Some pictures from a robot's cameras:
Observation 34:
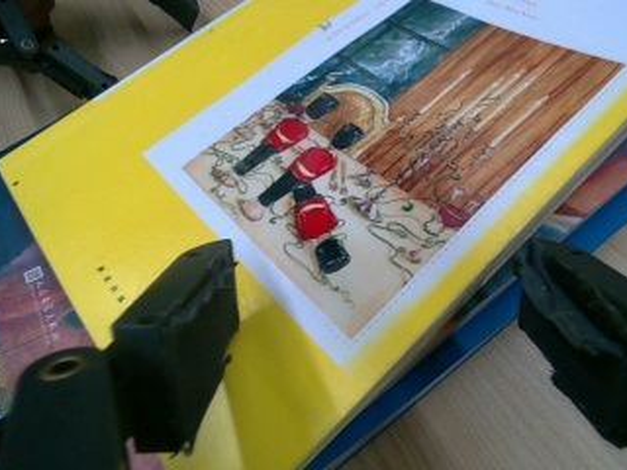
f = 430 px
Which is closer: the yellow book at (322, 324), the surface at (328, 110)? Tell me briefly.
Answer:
the yellow book at (322, 324)
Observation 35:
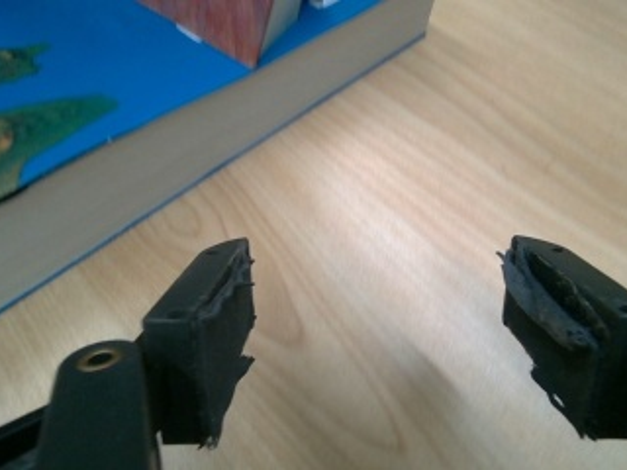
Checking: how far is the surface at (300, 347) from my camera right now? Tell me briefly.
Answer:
12.4cm.
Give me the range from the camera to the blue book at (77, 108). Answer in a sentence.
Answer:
The depth is 12.1cm.
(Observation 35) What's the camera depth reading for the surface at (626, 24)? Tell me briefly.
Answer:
Looks like 21.4cm.
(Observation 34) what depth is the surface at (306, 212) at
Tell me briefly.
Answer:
Depth: 11.6cm.
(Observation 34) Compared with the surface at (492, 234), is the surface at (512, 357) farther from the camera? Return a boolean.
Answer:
true
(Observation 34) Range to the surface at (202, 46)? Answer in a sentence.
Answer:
Its depth is about 16.6cm.
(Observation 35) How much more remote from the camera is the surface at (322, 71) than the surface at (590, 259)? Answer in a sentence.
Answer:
The surface at (322, 71) sits 2.2cm further back.
